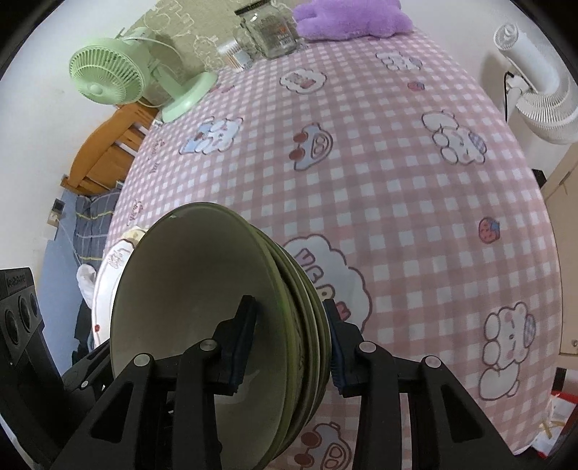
> Distance of the point at (258, 123) from the lens?
A: 26.5 centimeters
B: 11.6 centimeters
C: 17.5 centimeters
A
> Would the point at (254, 196) be more than 40 centimeters from the camera in this shot?
A: Yes
B: No
B
> Which of the point at (242, 180) and the point at (151, 163) is at the front, depth-wise?
A: the point at (242, 180)
B: the point at (151, 163)
A
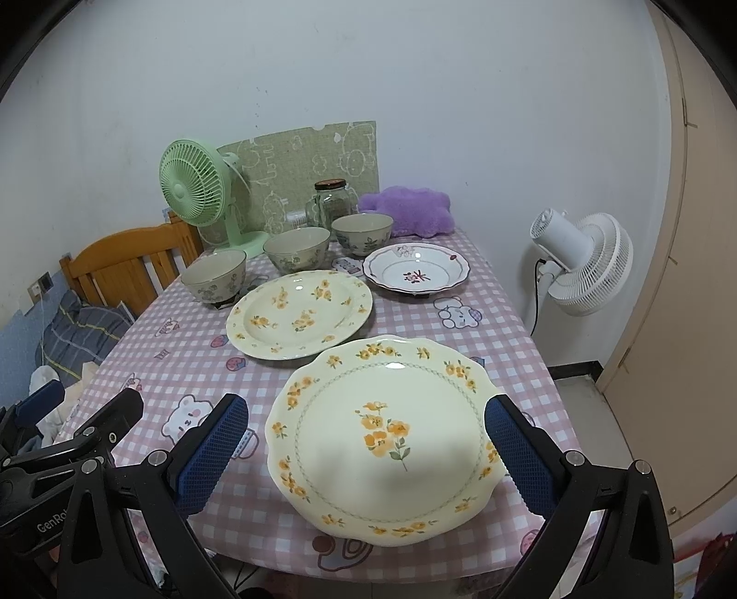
> Distance of the point at (304, 425) from the lens?
A: 24.9 centimeters
B: 6.8 centimeters
C: 13.0 centimeters
A
> Would the point at (414, 440) be more than 10 centimeters from the camera in this shot?
A: No
B: Yes
B
> Which of the point at (241, 173) and the point at (510, 535) is at the front, depth-wise?
A: the point at (510, 535)
B: the point at (241, 173)
A
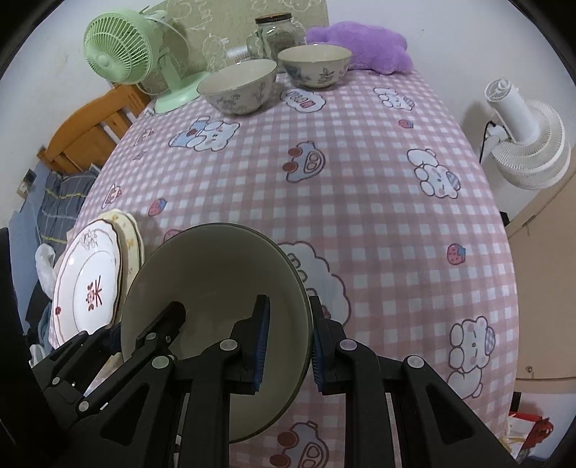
> Distance of the point at (344, 270) from the lens?
A: 18.4 centimeters
B: 6.4 centimeters
C: 12.9 centimeters
D: 9.1 centimeters
A
> Would the point at (387, 299) be more than 10 centimeters from the camera in this shot?
A: No
B: Yes
B
> Which of the point at (260, 404) and the point at (428, 125) is at the front, depth-wise?
A: the point at (260, 404)
B: the point at (428, 125)
A
